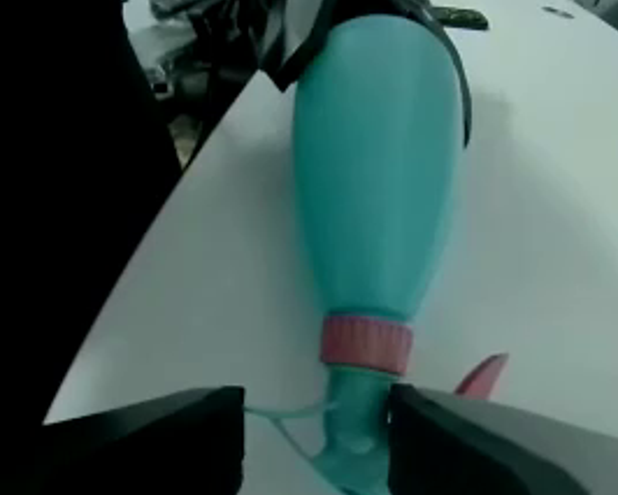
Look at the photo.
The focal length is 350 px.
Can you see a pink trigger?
Yes.
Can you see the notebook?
No.
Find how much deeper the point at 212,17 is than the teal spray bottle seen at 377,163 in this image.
100.2 centimetres.
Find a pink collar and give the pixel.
368,340
